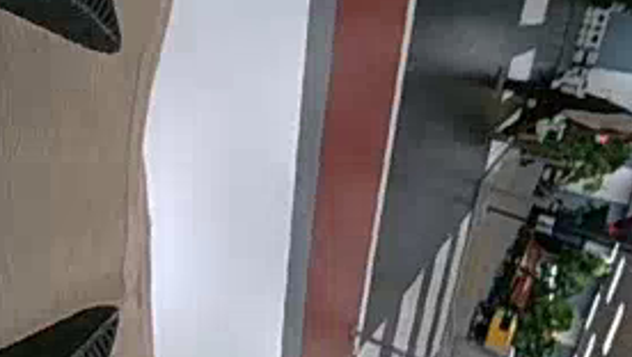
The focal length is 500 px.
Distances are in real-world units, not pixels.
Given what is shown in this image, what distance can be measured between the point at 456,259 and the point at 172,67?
6.348 m

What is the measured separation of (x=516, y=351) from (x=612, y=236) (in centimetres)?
459.7

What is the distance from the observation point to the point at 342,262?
9.852 ft

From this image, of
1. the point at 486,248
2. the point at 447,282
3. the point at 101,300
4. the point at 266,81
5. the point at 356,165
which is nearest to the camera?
the point at 101,300

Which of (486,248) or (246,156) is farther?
(486,248)

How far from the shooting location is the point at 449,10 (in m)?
3.540

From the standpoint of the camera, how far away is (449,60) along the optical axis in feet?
12.707

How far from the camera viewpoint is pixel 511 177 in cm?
816.4

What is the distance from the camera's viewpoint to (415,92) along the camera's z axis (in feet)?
11.060

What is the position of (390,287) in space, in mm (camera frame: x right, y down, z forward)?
(614, 896, 4083)

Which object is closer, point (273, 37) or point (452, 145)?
point (273, 37)

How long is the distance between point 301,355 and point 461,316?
5.783 meters

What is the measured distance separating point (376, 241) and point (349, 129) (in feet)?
3.734

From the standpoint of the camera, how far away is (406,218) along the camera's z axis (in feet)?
13.008

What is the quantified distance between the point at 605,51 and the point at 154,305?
15.665m

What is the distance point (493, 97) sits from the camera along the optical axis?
5.700 m

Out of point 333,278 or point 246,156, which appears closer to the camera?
point 246,156

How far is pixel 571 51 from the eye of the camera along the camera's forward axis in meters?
12.108

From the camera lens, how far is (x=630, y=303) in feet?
30.007

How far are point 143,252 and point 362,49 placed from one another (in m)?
2.283

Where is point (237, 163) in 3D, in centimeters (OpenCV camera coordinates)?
(-6.8, -1.3, 42.7)

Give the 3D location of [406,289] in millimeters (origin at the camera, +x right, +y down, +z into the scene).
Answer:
(825, 1013, 4517)

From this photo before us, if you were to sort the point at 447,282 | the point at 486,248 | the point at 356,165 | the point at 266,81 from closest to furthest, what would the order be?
1. the point at 266,81
2. the point at 356,165
3. the point at 447,282
4. the point at 486,248
